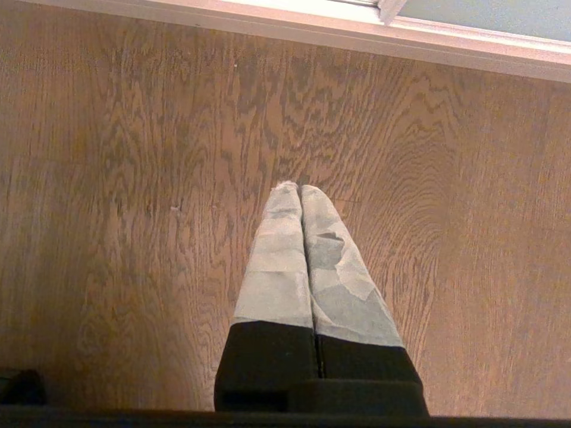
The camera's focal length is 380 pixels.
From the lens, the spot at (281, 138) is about 59 centimeters away.
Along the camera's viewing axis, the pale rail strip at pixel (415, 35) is 53 centimeters out.
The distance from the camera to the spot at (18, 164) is 56 centimeters.
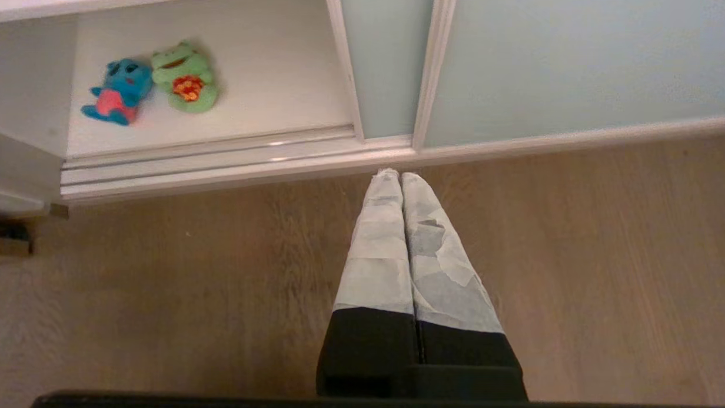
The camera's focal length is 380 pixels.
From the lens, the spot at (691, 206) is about 96 centimeters away.
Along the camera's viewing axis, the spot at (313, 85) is 98 centimeters out.
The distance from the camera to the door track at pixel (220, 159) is 96 centimeters.
